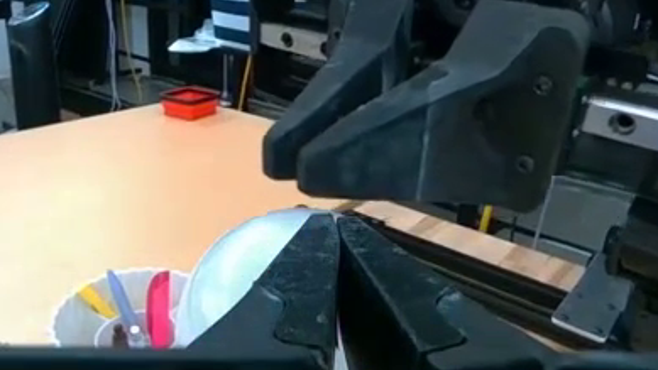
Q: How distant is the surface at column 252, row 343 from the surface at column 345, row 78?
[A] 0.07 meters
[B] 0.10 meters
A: [B]
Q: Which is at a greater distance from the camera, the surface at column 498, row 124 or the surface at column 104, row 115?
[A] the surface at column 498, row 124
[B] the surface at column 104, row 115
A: [B]
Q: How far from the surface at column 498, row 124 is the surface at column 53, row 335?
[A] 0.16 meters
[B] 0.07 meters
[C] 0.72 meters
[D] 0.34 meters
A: [D]
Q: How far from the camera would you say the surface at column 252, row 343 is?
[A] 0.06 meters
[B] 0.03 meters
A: [A]
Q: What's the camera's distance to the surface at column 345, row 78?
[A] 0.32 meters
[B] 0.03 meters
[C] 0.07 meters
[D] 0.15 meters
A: [D]
